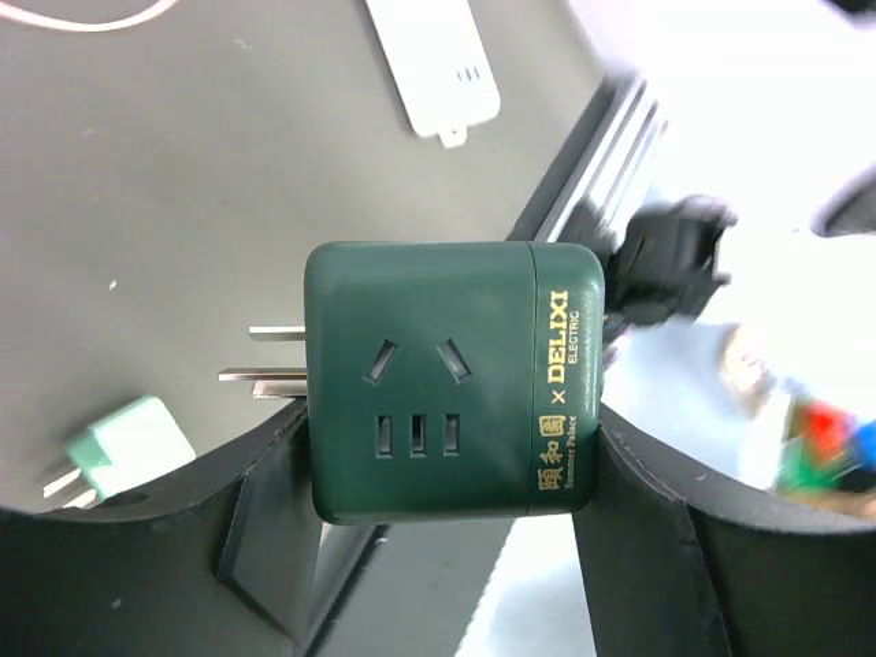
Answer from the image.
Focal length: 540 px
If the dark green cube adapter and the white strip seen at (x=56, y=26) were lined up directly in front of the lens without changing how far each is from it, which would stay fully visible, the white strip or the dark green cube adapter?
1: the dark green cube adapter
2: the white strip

1

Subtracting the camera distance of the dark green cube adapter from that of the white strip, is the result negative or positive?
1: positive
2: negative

1

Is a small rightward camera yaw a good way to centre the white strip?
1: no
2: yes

1

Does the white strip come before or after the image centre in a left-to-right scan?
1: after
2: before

2

